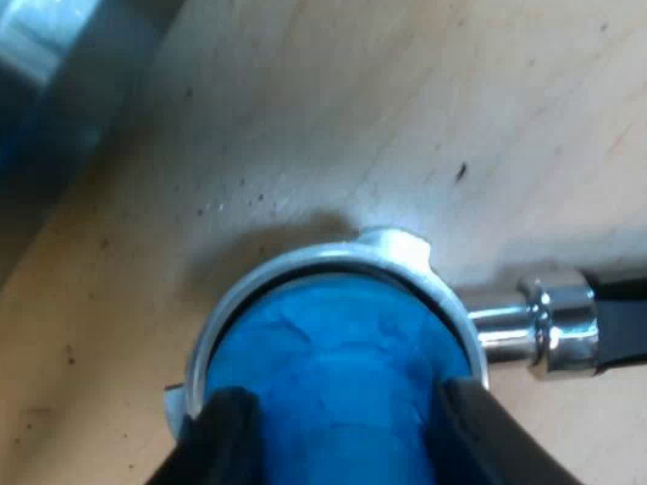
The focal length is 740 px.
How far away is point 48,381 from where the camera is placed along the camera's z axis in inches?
6.98

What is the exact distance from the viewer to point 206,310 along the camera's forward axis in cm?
18.1

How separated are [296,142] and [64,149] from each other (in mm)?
57

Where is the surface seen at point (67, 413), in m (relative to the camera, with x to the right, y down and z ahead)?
(-0.062, 0.041, 0.178)

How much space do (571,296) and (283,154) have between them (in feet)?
0.247

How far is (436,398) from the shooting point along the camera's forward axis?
11.0 centimetres

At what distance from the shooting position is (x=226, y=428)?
10.0 cm

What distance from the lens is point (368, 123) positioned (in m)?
0.184

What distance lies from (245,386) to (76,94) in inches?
2.50

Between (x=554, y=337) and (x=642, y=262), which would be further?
(x=642, y=262)

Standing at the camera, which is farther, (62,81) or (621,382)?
(621,382)

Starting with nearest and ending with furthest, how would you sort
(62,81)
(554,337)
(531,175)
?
(62,81) < (554,337) < (531,175)

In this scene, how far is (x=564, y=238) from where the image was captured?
0.627ft

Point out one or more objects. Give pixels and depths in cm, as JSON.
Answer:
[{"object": "light wooden table", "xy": [469, 92], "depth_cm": 18.7}, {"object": "shiny metal holder", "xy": [286, 273], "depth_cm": 14.0}, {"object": "blue round tamper", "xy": [328, 336], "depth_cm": 12.2}]

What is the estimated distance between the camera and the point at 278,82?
0.594 feet

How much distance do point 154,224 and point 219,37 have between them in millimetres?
47

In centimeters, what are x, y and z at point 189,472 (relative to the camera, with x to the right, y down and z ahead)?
(-1.6, 2.8, 8.8)

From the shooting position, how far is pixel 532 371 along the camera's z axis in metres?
0.176
